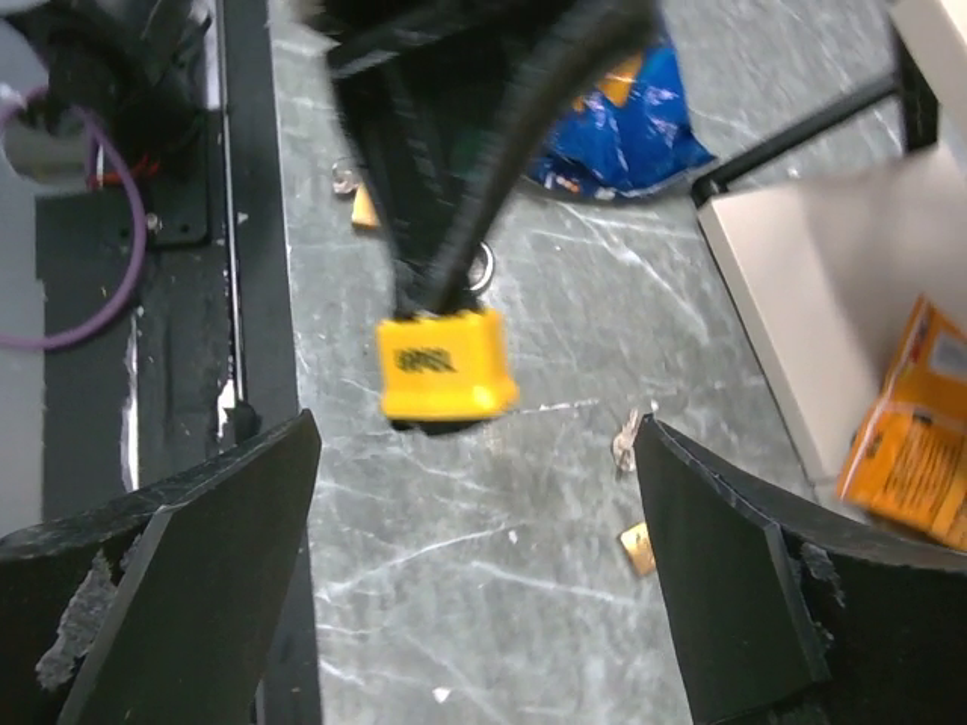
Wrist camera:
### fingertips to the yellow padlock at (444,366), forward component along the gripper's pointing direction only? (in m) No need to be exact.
0.05 m forward.

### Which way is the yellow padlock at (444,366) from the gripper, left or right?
I'd say left.

